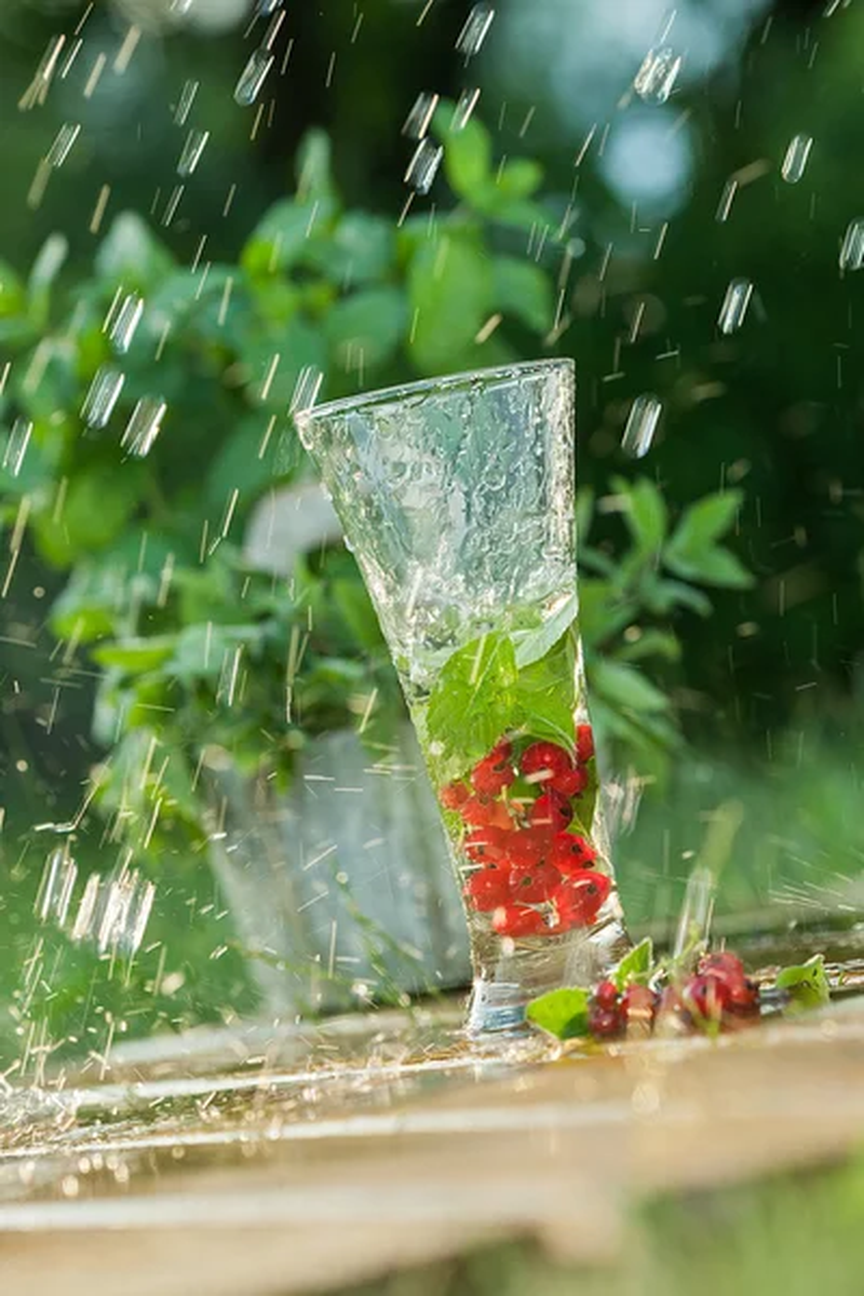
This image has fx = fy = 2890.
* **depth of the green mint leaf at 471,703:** 61.4 centimetres
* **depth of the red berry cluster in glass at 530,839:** 61.6 centimetres
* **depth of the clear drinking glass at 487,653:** 61.5 centimetres
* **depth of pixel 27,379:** 90.2 centimetres
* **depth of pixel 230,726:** 77.6 centimetres
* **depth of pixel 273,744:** 75.7 centimetres
